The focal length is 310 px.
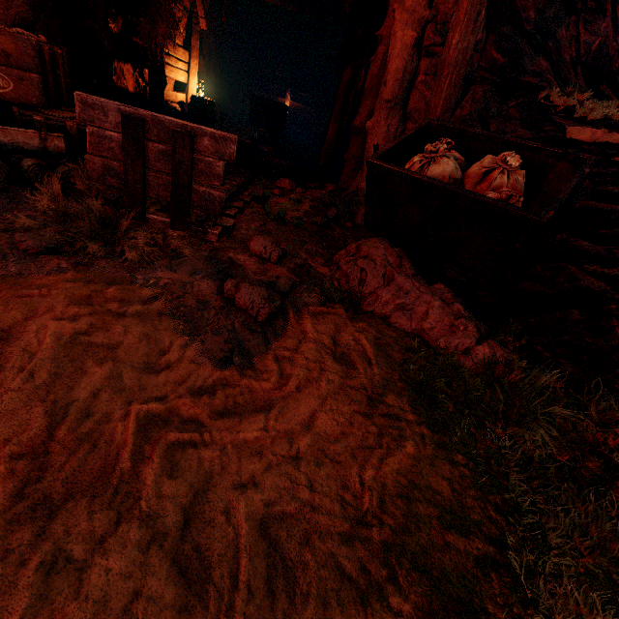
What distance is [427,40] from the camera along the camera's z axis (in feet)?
13.7

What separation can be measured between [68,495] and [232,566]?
29.1 inches

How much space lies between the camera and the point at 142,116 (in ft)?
7.61

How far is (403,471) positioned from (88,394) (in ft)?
5.48

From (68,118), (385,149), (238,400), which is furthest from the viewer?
(68,118)

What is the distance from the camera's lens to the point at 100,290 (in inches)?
81.0

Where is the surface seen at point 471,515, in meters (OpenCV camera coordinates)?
(0.79, 1.01, 1.51)

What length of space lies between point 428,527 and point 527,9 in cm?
699

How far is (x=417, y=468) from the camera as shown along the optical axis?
1631mm

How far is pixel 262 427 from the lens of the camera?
1727mm

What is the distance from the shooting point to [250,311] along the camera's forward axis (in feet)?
7.67

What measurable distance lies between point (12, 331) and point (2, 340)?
0.07m

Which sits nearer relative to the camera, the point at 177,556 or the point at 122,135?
the point at 177,556

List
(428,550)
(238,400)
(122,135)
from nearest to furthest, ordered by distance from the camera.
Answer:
(428,550)
(238,400)
(122,135)

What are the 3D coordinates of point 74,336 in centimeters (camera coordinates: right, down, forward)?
(-133, 15, 176)

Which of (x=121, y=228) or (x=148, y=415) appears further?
(x=121, y=228)

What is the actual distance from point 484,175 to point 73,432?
10.9 feet

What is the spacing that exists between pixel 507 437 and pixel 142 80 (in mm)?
10256

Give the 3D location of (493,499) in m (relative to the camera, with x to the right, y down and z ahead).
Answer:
(0.95, 0.98, 1.59)

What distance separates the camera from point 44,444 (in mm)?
1377

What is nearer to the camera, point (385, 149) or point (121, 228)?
point (121, 228)

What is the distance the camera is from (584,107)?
4.33 m

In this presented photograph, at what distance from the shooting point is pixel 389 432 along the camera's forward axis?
1.79m
